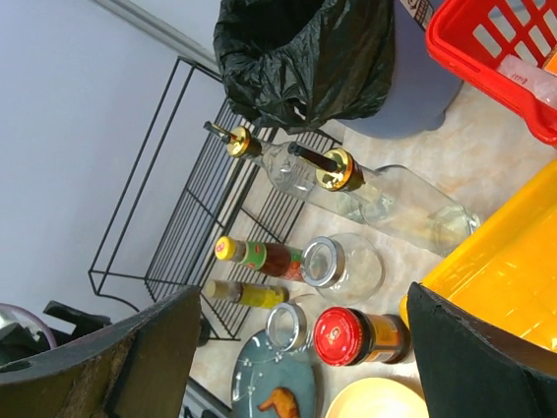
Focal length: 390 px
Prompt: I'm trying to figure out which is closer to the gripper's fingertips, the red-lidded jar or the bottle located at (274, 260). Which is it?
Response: red-lidded jar

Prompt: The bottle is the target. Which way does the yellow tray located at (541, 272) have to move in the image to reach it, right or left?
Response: left

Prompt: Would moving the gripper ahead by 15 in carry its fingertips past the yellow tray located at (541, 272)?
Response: Yes.

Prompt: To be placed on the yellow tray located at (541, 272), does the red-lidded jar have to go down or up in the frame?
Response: up

